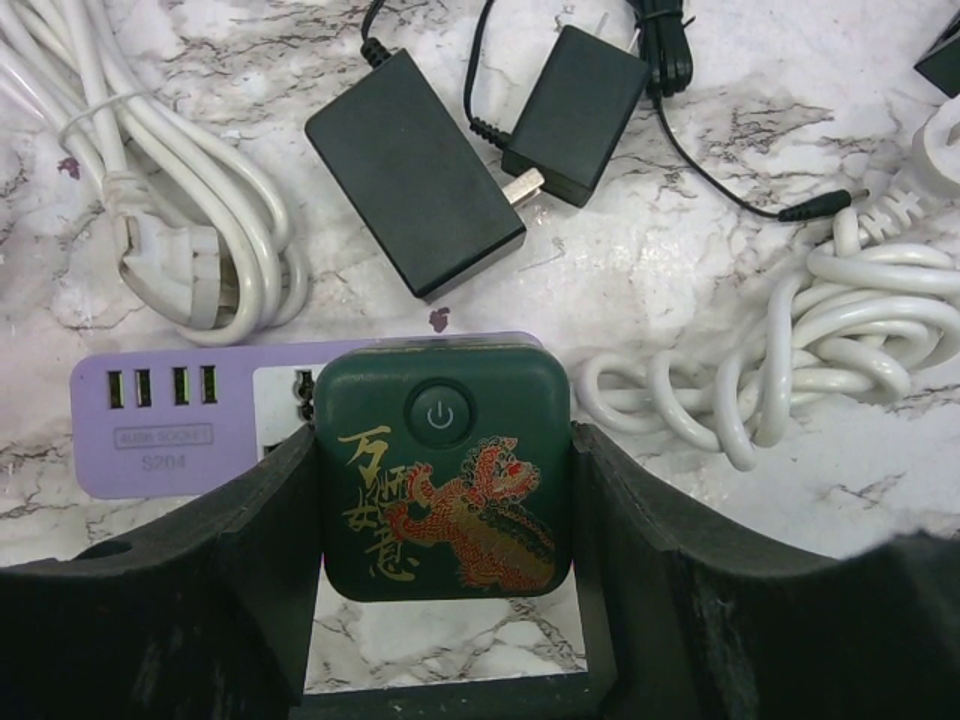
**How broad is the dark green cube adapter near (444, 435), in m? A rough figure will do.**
I'd put it at 0.05 m.

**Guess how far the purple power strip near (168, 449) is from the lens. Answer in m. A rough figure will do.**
It's 0.19 m away.

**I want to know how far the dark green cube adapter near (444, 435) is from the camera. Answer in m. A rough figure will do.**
That's 0.12 m.

